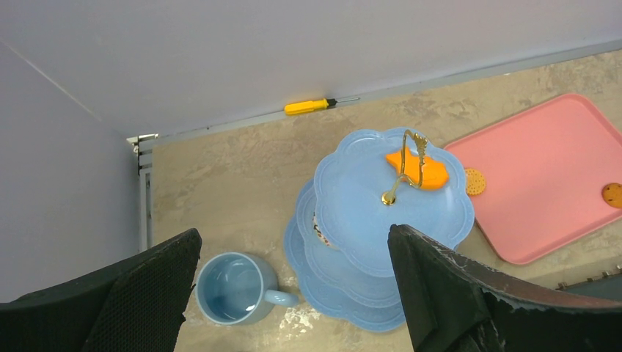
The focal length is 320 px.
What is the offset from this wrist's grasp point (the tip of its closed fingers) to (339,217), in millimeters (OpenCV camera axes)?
(31, 13, 164)

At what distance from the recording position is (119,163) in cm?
56.3

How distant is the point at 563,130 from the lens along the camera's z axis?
1.808 feet

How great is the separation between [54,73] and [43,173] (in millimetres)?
147

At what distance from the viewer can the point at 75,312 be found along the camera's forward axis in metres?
0.071

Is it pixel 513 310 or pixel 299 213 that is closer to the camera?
pixel 513 310

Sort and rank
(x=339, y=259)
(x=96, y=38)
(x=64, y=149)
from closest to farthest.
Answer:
(x=339, y=259)
(x=96, y=38)
(x=64, y=149)

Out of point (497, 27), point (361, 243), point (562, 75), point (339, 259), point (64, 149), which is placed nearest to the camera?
point (361, 243)

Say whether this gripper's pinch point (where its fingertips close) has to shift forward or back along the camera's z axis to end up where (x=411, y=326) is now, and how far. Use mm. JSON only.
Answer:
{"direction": "back", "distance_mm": 24}

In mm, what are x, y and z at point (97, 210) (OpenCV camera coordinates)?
(-336, 49, 482)

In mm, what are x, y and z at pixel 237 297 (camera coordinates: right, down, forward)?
(-118, 178, 473)

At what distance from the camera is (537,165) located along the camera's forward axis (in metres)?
0.533

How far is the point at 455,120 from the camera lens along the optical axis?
577 mm

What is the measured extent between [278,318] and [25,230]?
336 millimetres

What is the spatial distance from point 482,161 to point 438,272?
509 millimetres

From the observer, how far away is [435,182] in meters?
0.314

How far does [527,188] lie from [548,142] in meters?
0.099

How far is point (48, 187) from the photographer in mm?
402

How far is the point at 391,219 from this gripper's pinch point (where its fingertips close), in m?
0.185

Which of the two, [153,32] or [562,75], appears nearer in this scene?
[153,32]

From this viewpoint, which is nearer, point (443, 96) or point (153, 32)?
point (153, 32)

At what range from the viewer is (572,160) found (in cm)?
53.2

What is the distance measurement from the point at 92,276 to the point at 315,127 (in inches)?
20.37

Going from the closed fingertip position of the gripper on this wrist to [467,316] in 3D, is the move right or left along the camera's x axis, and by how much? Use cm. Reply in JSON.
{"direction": "right", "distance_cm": 4.8}

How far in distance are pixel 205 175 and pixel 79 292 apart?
50.7 centimetres

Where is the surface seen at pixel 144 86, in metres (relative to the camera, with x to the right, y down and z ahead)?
(-0.268, -0.146, 0.491)

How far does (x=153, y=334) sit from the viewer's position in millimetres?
104
